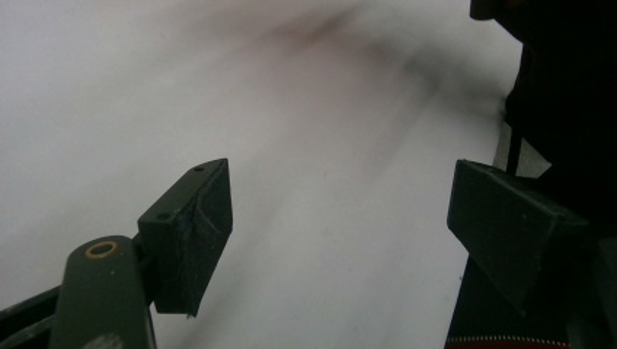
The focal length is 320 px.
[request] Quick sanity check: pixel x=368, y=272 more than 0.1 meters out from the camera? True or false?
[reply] True.
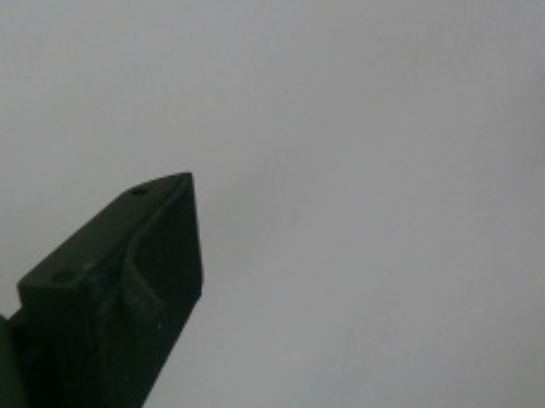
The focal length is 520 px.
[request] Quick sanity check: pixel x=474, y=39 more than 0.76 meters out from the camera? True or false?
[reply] False.
